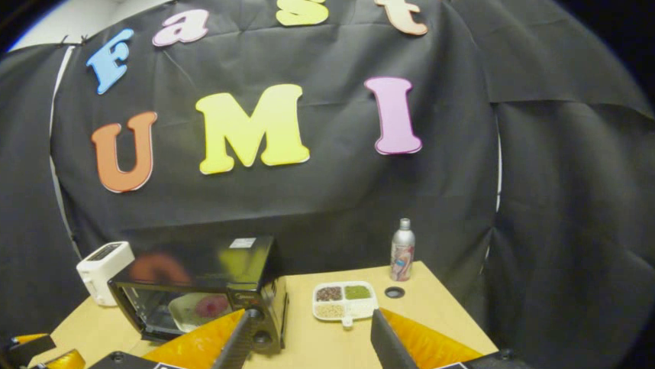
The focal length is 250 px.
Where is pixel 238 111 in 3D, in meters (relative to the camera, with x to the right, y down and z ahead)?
(-0.267, -0.264, 0.689)

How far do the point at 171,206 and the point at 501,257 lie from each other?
3.959ft

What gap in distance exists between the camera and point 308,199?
731 mm

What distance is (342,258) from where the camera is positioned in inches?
29.88

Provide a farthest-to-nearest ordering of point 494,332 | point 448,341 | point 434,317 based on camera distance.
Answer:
point 494,332 → point 434,317 → point 448,341

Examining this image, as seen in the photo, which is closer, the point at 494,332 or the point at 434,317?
the point at 434,317

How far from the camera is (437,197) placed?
0.755 meters

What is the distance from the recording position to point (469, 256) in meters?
0.787

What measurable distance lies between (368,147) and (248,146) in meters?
0.360

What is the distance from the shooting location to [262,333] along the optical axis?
1.091ft

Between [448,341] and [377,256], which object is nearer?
[448,341]

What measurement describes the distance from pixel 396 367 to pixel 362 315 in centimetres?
44.4

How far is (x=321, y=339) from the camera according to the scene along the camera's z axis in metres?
0.396

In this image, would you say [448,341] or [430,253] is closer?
[448,341]

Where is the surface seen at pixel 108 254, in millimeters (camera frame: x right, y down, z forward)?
(-668, 210, 478)

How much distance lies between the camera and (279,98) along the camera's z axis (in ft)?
2.288

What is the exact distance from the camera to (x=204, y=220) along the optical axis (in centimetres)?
70.6

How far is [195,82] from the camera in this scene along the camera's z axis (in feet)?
2.169

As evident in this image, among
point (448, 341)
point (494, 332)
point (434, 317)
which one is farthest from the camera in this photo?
point (494, 332)

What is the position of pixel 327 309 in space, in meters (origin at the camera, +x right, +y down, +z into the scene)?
(0.005, 0.319, 0.486)

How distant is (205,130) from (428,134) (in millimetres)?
704

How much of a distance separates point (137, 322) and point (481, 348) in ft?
2.372

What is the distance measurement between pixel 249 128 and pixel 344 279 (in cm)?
57.9
